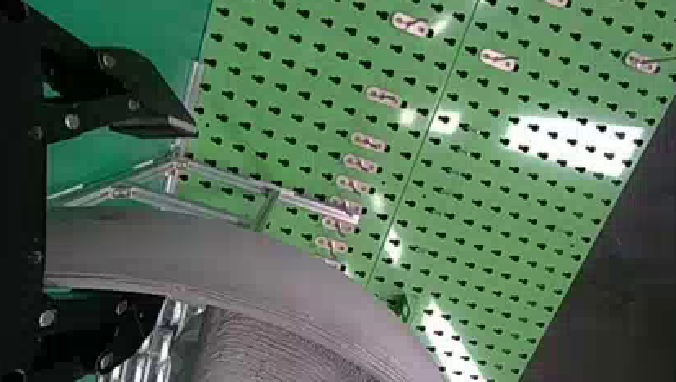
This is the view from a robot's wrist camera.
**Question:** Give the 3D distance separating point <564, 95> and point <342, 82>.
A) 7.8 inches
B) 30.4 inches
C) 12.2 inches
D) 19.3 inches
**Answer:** D) 19.3 inches

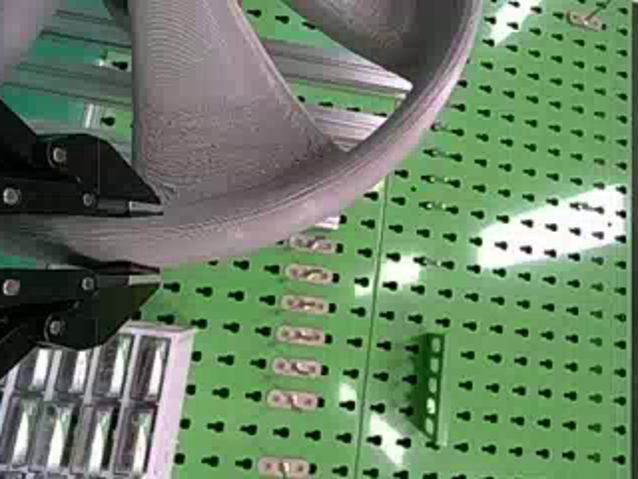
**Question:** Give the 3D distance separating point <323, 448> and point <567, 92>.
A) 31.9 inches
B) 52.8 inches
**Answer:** A) 31.9 inches

